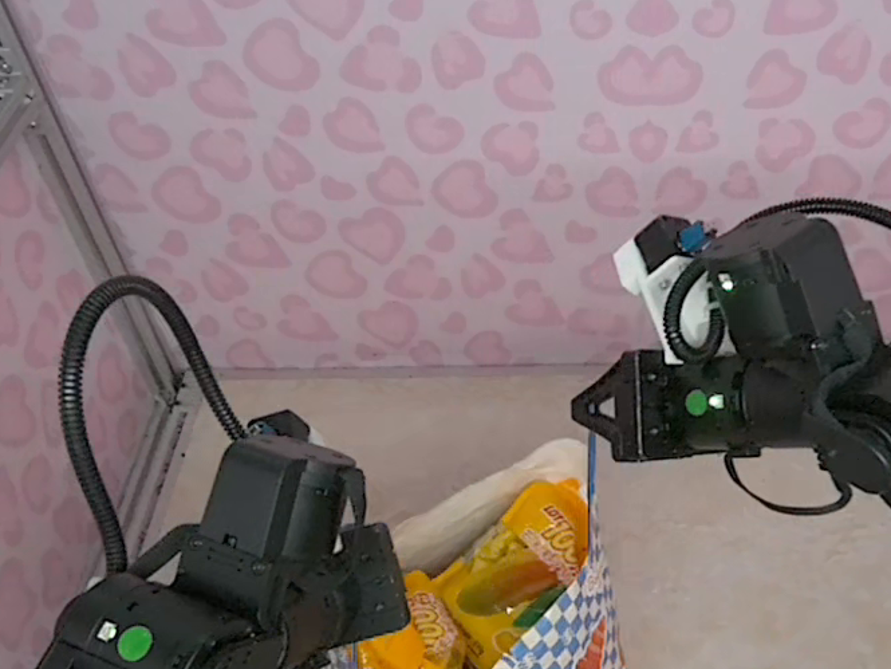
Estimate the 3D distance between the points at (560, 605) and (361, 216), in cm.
58.4
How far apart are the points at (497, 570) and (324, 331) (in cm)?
53.3
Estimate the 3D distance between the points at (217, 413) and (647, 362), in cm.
24.9
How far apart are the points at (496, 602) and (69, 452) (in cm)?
39.2
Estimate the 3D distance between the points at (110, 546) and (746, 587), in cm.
68.4
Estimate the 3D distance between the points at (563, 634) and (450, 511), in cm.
14.7
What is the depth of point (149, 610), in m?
0.441
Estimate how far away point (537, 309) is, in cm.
119.1
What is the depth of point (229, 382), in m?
1.232
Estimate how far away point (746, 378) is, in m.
0.555
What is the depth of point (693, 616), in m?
1.022
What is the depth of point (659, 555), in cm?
105.7
